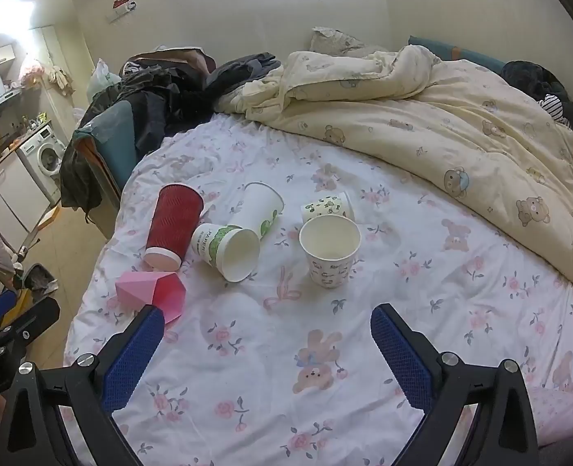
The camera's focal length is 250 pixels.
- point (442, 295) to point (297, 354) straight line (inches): 7.6
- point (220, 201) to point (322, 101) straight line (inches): 13.8
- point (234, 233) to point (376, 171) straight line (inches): 11.9
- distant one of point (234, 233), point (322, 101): point (322, 101)
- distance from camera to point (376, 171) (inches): 17.9
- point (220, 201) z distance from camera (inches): 18.3
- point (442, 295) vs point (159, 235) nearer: point (442, 295)
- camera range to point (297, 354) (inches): 10.1
